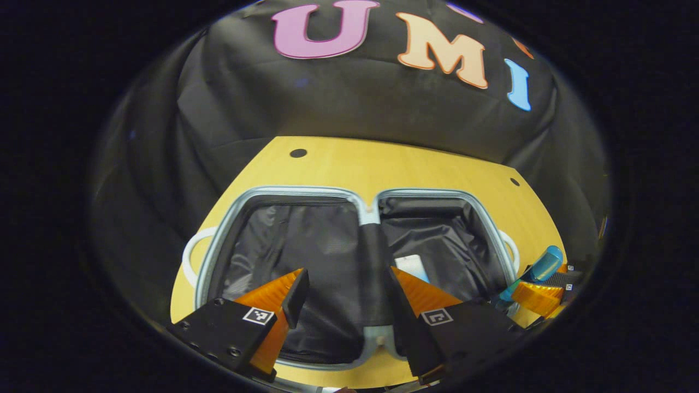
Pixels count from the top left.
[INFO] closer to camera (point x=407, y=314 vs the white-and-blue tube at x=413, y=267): Point x=407, y=314.
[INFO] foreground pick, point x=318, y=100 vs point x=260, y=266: Point x=260, y=266.
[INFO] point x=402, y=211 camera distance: 31.8 centimetres.
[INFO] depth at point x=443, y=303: 7.7 centimetres.
